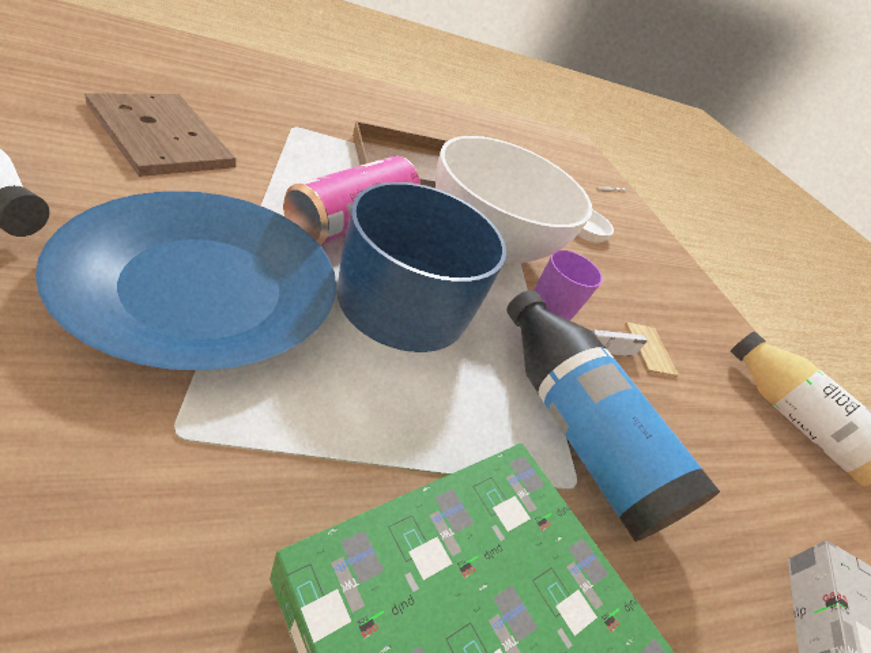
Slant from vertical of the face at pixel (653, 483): 42°
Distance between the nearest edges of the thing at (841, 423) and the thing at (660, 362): 7.1 cm
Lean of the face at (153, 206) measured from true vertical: 64°
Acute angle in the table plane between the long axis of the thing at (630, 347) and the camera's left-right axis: 11°
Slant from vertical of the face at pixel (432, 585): 90°
